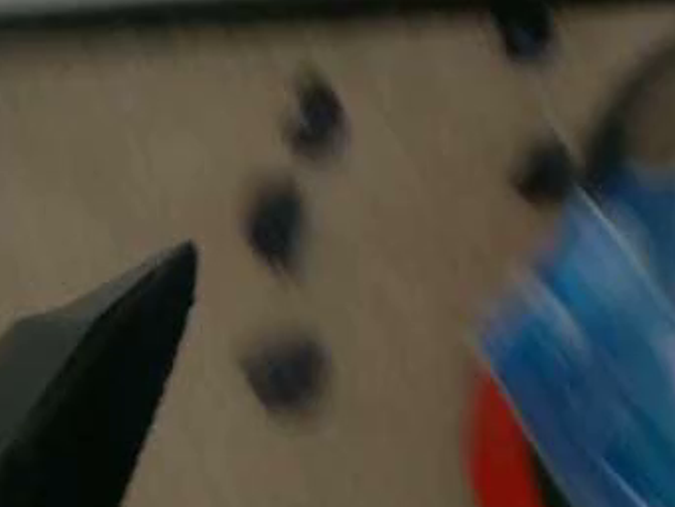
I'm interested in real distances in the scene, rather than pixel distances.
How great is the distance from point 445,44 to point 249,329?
0.257 m

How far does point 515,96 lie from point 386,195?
14.2 cm

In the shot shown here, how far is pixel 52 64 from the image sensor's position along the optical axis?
0.545 metres

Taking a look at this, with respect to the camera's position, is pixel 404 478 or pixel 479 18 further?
pixel 479 18

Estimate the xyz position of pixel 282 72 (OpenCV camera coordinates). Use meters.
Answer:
(-0.044, -0.114, 0.556)

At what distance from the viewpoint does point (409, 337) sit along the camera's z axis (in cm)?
50.5

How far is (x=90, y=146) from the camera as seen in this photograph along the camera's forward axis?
0.530 metres

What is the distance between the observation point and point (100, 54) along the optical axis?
21.61 inches

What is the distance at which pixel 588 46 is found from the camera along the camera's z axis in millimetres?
588

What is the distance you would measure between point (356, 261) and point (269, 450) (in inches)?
5.00

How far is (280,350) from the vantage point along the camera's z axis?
0.497 metres

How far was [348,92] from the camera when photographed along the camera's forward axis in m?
0.556

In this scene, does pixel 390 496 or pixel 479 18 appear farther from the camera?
pixel 479 18

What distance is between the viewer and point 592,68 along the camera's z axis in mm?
583

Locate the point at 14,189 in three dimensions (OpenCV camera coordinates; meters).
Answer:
(-0.240, -0.036, 0.520)

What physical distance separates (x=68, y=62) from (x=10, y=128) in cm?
5.7
